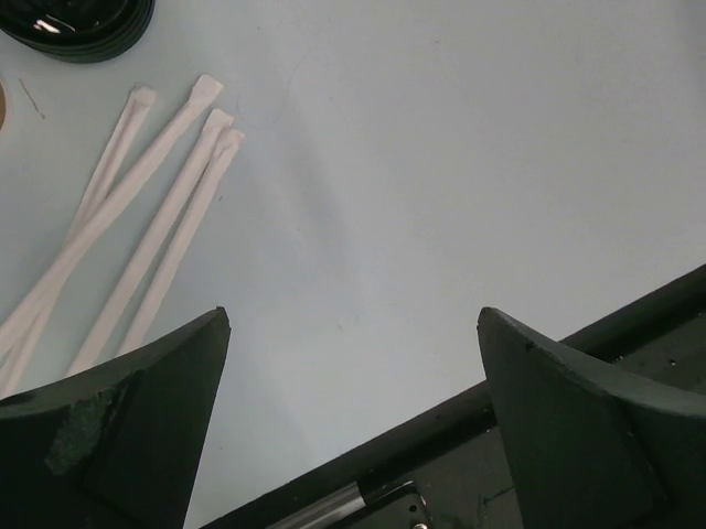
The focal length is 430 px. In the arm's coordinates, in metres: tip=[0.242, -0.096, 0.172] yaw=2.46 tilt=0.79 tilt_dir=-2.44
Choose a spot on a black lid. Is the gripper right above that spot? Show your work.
Black lid: at (75, 24)
Going straight down, the gripper lands at: (311, 267)
Gap right in the picture: about -0.125 m
Gap up in the picture: about 0.137 m
Picture right, in the arm's axes = (cos(yaw), sin(yaw)) = (cos(2.46), sin(2.46)) = (-0.777, 0.630)
Picture up, in the arm's axes = (-sin(yaw), cos(yaw)) = (-0.630, -0.777)
Move = gap right * picture right + gap up * picture up = -0.125 * (-0.777, 0.630) + 0.137 * (-0.630, -0.777) = (0.011, -0.185) m
Goal = tip + move = (0.242, -0.096) + (0.011, -0.185) = (0.253, -0.281) m
Distance to move = sqrt(0.011^2 + (-0.185)^2) = 0.185 m
Lined up (within 0.02 m)? 0.185 >= 0.02, so no
